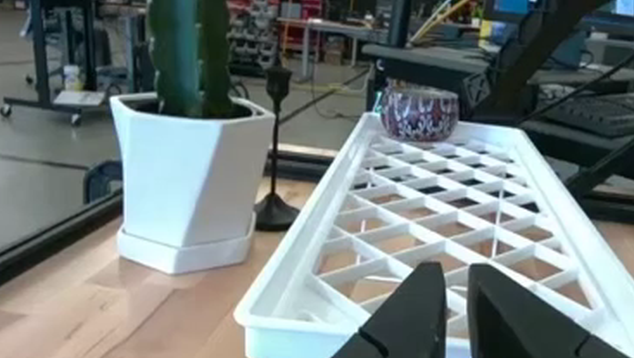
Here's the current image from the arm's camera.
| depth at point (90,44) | 380.5 cm. |
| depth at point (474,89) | 67.3 cm. |
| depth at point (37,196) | 263.2 cm. |
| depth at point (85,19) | 373.8 cm. |
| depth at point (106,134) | 355.6 cm. |
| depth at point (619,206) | 71.9 cm. |
